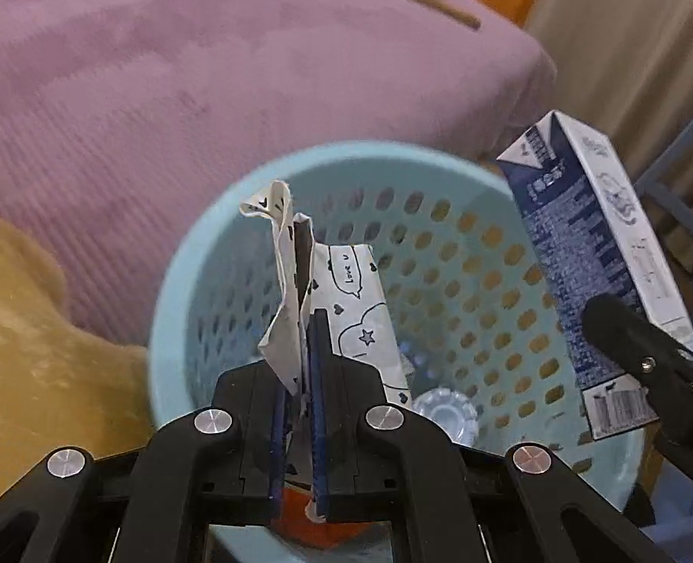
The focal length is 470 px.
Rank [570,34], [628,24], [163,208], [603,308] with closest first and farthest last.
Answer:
[603,308] → [163,208] → [628,24] → [570,34]

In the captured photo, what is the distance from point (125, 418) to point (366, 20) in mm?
777

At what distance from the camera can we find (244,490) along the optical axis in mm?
71

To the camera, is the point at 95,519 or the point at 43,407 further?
the point at 43,407

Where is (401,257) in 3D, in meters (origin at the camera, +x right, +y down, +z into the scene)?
(0.041, -0.017, 0.348)

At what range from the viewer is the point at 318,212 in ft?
0.926

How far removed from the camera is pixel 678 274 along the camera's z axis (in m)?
1.445

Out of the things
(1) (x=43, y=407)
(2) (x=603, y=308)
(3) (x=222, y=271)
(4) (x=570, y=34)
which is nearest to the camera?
(1) (x=43, y=407)

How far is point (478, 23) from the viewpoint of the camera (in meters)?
0.845

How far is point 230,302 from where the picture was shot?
24.7cm

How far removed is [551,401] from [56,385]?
11.53 inches

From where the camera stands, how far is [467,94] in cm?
72.0

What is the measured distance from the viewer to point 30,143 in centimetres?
40.4

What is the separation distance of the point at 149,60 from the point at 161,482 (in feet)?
1.978

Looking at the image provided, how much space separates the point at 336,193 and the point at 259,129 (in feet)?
0.876

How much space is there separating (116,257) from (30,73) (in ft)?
1.079

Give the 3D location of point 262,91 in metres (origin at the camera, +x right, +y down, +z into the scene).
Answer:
(-0.102, -0.234, 0.542)

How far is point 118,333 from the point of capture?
33.9 centimetres

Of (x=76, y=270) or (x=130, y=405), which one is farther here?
(x=76, y=270)

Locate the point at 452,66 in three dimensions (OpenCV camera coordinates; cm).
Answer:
(18.5, -35.1, 71.7)

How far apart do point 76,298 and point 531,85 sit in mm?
1060

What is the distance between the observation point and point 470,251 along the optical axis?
32.9cm

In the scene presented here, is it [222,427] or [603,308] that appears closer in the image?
[222,427]
